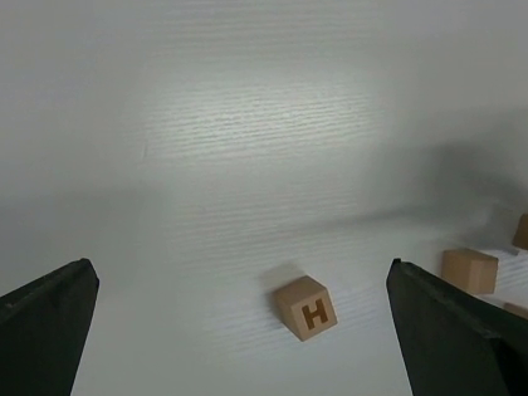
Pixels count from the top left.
object width the small light-brown wooden cube @ (304, 307) - 3.7 cm
camera depth of the plain wood block @ (470, 269) - 38.1 cm
sensor-to-small light-brown wooden cube @ (304, 307) distance - 33.2 cm
